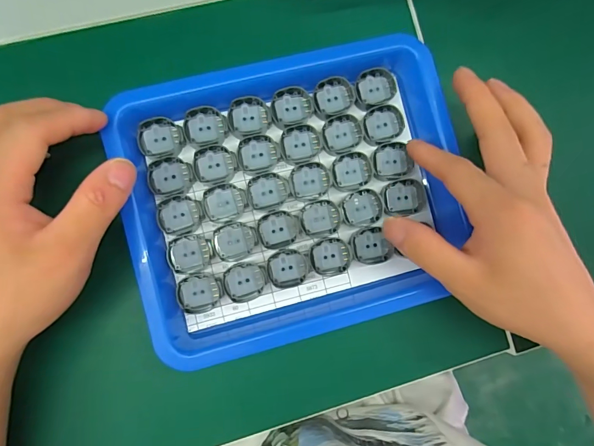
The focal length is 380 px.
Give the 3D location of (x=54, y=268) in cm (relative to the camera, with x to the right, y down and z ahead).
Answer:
(-11.5, 2.1, 18.2)

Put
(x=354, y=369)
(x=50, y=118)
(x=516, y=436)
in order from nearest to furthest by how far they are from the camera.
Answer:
(x=50, y=118) → (x=354, y=369) → (x=516, y=436)

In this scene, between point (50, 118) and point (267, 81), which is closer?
point (50, 118)

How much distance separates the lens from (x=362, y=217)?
259mm

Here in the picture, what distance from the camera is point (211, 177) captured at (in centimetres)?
25.3

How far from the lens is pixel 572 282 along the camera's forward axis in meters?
0.199

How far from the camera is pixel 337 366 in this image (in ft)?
0.904

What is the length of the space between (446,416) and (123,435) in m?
0.271

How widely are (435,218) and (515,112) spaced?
0.272 ft

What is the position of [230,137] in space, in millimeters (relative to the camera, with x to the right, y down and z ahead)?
(-44, -57, 253)

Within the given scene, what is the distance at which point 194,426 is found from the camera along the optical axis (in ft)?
0.885

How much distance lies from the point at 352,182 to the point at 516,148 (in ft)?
0.327

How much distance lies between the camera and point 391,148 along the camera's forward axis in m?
0.264

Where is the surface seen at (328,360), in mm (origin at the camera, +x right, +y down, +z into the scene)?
(23, 100, 278)

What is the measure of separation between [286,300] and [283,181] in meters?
0.080

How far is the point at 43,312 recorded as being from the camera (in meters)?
0.194

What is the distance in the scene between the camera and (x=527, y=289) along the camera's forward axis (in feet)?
0.644

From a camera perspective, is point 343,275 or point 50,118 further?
point 343,275

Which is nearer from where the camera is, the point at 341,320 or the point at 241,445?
the point at 341,320

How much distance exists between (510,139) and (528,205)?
45 mm

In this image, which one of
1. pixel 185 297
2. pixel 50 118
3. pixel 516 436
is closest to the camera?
pixel 50 118

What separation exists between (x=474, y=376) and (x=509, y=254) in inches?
39.80

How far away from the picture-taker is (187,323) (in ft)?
0.822
